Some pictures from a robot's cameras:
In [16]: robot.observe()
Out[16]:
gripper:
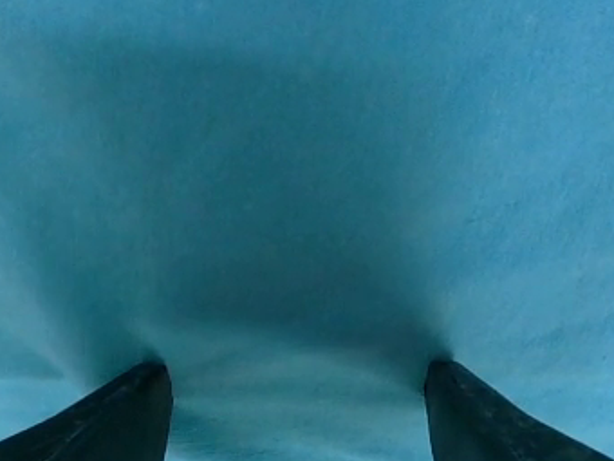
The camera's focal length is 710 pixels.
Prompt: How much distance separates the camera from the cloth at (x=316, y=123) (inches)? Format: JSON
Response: {"estimate_in": 4.5}

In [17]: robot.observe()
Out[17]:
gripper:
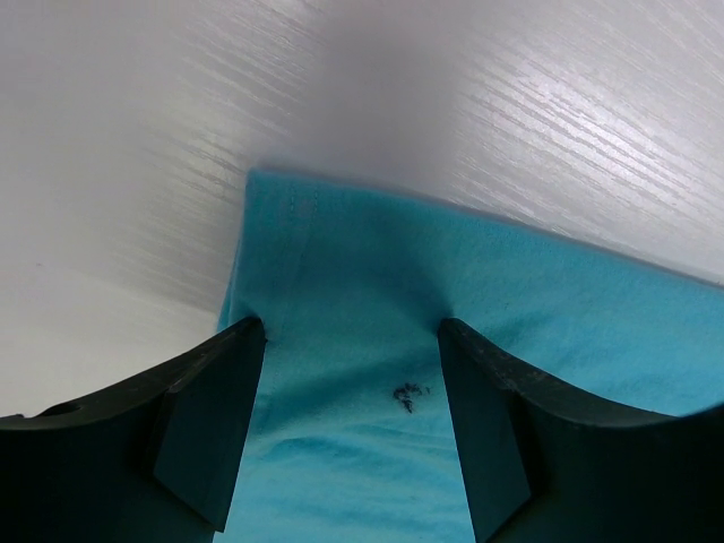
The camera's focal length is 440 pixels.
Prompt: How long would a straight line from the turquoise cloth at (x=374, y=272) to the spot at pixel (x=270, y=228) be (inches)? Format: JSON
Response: {"estimate_in": 1.4}

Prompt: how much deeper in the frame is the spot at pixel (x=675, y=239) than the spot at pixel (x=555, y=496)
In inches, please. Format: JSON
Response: {"estimate_in": 3.0}

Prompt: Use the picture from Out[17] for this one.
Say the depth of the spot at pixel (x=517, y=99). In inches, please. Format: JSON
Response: {"estimate_in": 4.6}

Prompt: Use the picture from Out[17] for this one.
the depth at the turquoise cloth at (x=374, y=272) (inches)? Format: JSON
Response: {"estimate_in": 5.5}

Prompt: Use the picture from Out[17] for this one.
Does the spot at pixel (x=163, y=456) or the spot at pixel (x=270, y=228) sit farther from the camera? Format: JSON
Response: {"estimate": "spot at pixel (x=270, y=228)"}

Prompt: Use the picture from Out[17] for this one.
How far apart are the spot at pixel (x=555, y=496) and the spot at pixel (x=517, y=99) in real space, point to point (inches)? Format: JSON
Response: {"estimate_in": 3.8}

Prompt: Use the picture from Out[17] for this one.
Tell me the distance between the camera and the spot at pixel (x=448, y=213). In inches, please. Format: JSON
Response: {"estimate_in": 5.2}

